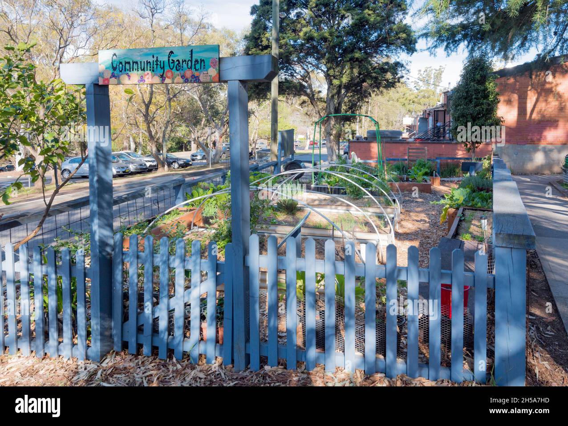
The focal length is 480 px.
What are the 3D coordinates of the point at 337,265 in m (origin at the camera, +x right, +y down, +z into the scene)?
(0.39, 0.39, 3.54)

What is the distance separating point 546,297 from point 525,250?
99.5 inches

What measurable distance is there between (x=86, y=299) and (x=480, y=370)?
335cm

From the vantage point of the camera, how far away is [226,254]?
3.68 meters

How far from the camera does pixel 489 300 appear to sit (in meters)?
4.73

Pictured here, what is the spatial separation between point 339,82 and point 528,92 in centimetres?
982

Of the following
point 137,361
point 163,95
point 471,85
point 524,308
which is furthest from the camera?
point 163,95

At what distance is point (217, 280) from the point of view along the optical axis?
377cm

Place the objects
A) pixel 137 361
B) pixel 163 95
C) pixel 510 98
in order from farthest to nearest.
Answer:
pixel 163 95 → pixel 510 98 → pixel 137 361

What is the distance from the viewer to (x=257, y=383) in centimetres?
354

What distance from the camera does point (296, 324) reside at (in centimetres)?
384

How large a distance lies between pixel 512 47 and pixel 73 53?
708 inches

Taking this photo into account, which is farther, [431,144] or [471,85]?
[431,144]

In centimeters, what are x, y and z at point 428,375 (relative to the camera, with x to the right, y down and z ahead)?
(102, 114, 338)

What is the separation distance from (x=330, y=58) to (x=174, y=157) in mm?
16427

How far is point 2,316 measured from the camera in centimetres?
405

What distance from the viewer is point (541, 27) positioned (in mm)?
15366

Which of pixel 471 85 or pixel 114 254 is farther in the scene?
pixel 471 85

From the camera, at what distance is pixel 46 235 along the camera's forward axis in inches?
418

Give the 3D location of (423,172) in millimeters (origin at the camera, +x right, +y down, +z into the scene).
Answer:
(4996, -1446, 17206)

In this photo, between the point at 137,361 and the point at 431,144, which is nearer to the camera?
the point at 137,361

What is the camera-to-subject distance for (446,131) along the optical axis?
3038 centimetres

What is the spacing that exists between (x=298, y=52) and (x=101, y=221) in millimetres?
26170
